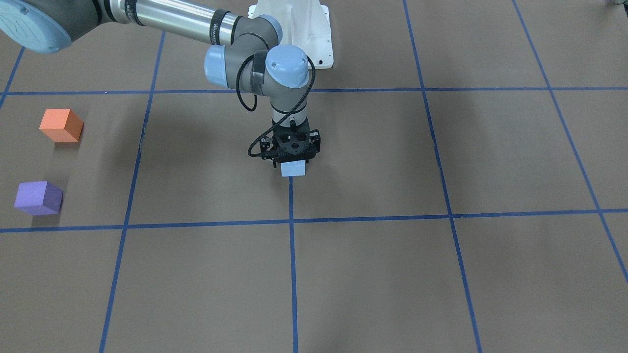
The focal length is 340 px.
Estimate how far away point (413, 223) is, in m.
0.846
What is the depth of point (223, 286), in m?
0.766
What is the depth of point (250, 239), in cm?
81.2
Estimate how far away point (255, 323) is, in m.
0.732
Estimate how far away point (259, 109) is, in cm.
96.7
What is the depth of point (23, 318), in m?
0.721
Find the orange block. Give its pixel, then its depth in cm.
(61, 125), 84.3 cm
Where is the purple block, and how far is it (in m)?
(37, 198), 0.764 m
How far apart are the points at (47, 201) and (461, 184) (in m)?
1.013
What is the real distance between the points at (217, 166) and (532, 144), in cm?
87.9
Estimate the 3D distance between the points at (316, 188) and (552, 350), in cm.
63.9
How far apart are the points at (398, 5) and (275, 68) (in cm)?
80.4
